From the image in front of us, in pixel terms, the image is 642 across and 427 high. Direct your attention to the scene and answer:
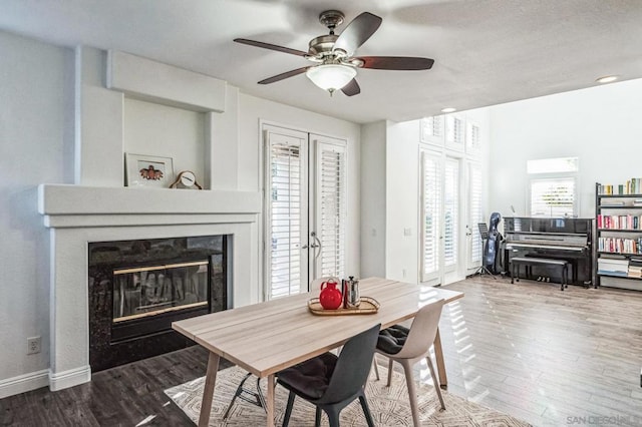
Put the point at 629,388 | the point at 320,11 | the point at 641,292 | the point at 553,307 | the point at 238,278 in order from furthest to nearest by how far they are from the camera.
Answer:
the point at 641,292 → the point at 553,307 → the point at 238,278 → the point at 629,388 → the point at 320,11

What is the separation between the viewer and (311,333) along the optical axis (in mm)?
1902

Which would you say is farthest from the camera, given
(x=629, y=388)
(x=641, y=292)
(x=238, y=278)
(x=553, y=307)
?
(x=641, y=292)

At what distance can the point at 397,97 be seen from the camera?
4074 mm

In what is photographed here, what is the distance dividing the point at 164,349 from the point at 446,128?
5.56 meters

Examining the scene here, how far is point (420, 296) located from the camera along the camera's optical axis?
270cm

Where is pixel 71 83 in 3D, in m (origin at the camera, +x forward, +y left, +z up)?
(2.90, 2.01, 1.05)

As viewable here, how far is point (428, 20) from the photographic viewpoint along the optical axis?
2.38 metres

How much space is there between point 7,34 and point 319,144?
313cm

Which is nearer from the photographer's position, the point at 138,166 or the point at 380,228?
the point at 138,166

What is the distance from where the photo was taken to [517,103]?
7445 millimetres

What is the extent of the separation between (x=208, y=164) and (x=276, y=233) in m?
1.13

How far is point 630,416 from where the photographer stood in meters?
2.37

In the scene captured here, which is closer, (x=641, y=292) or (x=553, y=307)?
(x=553, y=307)

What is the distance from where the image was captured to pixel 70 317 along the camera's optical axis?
2.73 metres

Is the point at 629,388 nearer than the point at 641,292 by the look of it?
Yes

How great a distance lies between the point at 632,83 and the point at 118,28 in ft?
25.2

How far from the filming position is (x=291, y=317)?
2.18 m

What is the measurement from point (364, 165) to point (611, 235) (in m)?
4.70

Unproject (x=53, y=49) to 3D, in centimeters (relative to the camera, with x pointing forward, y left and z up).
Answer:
(282, 209, 128)

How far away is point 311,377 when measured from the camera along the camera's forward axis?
6.38 feet

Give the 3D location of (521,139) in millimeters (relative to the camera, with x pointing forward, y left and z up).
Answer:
(7402, -4109, 1514)

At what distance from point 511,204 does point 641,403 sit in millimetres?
5507
